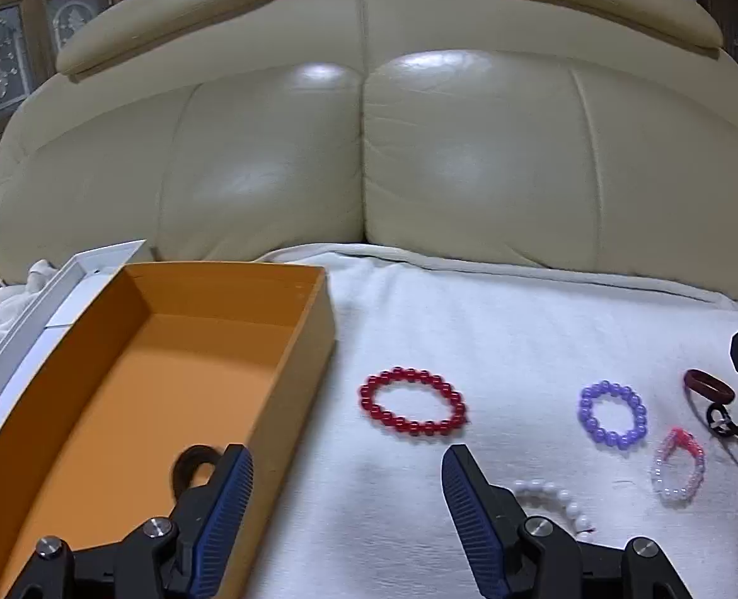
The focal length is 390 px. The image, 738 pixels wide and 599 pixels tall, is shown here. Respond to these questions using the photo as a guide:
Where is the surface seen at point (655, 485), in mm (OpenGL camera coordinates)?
(179, -104, -168)

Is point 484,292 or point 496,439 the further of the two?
point 484,292

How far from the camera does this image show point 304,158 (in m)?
0.411

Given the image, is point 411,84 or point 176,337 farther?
point 411,84

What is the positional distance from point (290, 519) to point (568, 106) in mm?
447

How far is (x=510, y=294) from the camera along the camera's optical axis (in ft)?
1.104

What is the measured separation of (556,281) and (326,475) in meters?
0.285

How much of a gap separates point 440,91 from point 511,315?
25.9 cm

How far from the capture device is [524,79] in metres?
0.356

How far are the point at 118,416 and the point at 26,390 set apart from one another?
7.8 cm

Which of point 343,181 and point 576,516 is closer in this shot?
point 576,516

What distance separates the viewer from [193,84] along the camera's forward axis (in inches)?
19.04

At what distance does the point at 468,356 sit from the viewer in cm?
27.2

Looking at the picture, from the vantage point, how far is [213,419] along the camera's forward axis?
236 millimetres

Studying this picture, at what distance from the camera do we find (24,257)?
0.451 m

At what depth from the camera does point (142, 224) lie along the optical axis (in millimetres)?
411

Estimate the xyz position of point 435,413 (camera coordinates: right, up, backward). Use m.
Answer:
(0.042, -0.071, -0.233)

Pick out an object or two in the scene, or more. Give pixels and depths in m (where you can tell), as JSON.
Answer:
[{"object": "black tie", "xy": [730, 424]}, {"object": "dark red band", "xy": [709, 387]}, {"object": "red bead bracelet", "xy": [413, 400]}, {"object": "open orange box", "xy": [105, 399], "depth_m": 0.253}, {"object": "dark hair tie", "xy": [194, 463]}, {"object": "white box lid", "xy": [49, 312], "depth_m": 0.353}]
